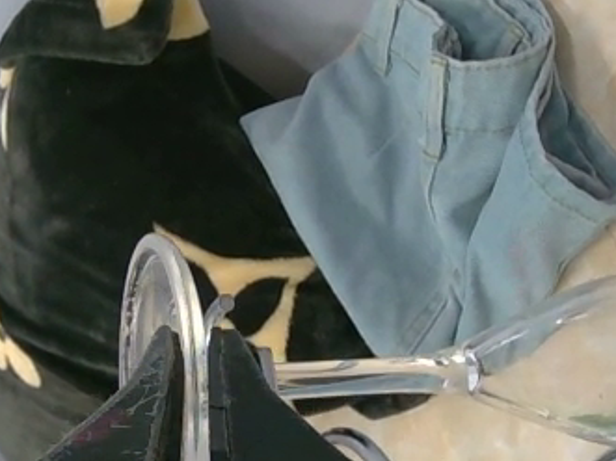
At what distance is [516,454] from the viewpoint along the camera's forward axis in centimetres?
41.9

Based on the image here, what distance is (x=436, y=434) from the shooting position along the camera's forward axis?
1.553 feet

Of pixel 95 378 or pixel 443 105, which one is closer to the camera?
pixel 443 105

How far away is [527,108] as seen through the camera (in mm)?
365

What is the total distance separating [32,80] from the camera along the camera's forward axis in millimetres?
486

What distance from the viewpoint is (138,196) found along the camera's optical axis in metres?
0.48

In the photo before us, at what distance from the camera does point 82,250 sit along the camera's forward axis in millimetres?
490

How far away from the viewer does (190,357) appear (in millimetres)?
122

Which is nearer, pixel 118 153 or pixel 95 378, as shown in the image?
pixel 118 153

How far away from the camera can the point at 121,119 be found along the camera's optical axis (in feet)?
1.57

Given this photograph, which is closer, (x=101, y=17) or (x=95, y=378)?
(x=101, y=17)

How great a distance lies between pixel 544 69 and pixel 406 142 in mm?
120

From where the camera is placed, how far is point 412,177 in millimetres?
474

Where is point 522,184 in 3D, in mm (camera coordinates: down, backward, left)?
(-22, -362, -101)

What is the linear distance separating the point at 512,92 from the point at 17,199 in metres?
0.35

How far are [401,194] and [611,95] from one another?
13.9 centimetres

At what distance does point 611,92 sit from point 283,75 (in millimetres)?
312

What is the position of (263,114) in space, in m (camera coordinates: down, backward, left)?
(-0.082, -0.518, 0.032)

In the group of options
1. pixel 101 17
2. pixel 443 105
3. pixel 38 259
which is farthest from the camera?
pixel 38 259

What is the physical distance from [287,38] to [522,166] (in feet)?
0.95

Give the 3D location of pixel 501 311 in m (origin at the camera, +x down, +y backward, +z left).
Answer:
(0.044, -0.406, -0.103)

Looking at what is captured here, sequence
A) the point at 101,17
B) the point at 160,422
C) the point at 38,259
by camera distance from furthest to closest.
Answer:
the point at 38,259 > the point at 101,17 > the point at 160,422

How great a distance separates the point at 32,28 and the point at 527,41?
12.26 inches
